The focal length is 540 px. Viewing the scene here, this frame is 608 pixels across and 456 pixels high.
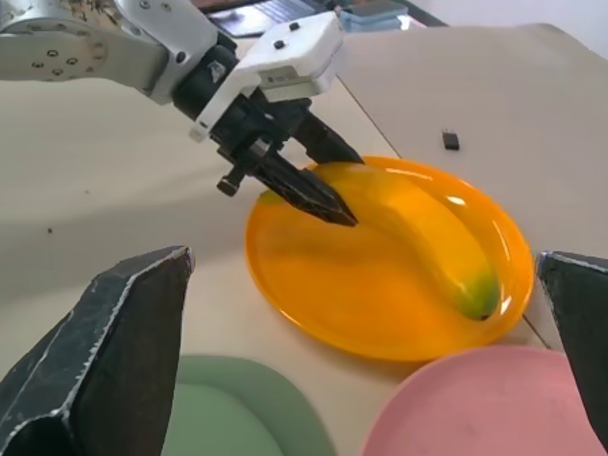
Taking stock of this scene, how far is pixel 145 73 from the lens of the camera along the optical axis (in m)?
0.31

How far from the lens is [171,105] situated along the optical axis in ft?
1.62

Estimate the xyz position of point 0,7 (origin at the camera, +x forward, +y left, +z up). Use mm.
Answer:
(262, 149, 109)

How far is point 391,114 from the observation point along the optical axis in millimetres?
522

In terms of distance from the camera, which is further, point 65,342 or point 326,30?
point 326,30

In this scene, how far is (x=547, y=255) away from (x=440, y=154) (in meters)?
0.39

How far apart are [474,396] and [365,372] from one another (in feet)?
0.20

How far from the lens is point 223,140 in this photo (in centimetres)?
31.1

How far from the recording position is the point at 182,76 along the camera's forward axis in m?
0.31

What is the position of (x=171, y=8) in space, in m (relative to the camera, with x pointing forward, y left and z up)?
(0.303, 0.076, 0.126)

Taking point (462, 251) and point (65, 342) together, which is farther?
point (462, 251)

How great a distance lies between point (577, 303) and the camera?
0.09 metres

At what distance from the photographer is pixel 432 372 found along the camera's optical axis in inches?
11.04

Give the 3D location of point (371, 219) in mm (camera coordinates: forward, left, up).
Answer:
(352, -44, 6)

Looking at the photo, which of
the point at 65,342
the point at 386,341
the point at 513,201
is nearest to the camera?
the point at 65,342

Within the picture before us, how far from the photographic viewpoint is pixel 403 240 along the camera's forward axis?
0.34 metres

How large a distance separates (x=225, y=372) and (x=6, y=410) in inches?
9.50

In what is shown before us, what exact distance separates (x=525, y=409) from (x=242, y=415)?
0.493 ft

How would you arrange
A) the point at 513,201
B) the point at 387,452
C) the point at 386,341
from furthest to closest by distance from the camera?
the point at 513,201 > the point at 386,341 > the point at 387,452

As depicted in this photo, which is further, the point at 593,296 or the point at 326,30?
the point at 326,30

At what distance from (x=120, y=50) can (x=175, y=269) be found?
0.24 meters

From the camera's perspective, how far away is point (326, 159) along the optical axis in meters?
0.38

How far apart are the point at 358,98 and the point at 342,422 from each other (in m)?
0.35
